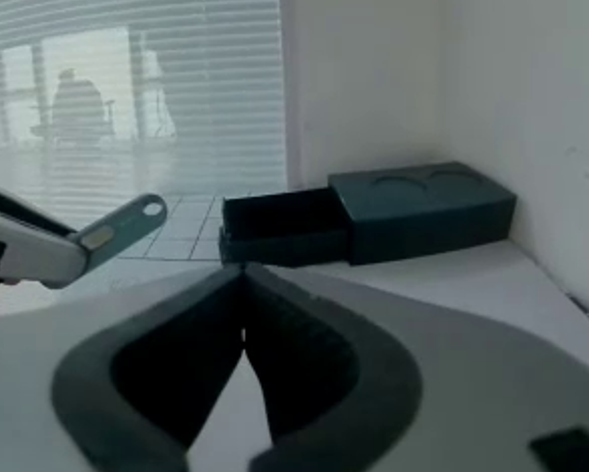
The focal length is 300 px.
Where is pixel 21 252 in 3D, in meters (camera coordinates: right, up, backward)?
(-0.155, -0.022, -0.142)

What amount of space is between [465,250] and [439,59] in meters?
0.345

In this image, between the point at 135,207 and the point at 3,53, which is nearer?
the point at 135,207

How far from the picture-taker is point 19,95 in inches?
17.98

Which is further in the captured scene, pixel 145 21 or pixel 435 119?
pixel 435 119

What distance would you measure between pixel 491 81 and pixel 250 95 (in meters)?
0.411

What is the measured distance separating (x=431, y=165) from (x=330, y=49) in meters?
0.265

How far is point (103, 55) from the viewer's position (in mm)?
446

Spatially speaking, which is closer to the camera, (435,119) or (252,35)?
(252,35)

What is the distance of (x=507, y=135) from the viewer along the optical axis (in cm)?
37.4

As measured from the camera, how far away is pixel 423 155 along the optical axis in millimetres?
572

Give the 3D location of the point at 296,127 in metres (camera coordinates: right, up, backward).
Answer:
(0.007, 0.195, -0.534)

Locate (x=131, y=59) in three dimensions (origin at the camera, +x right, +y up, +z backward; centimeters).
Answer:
(-31.5, 32.4, -46.0)

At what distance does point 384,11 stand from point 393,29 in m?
0.036

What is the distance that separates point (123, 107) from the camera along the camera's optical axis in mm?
507

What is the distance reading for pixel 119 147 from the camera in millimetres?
548

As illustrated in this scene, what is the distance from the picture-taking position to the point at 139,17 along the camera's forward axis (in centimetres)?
41.8

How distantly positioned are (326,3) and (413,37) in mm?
175

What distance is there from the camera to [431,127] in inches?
21.54

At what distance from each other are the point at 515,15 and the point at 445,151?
27.4 cm

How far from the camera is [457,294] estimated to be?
34.0 centimetres
